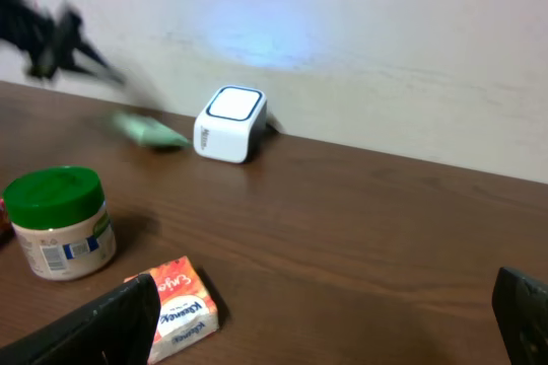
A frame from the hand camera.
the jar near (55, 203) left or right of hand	Left
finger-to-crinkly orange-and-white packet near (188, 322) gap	18 cm
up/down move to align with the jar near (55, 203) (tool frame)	5 cm down
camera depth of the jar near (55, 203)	25 cm
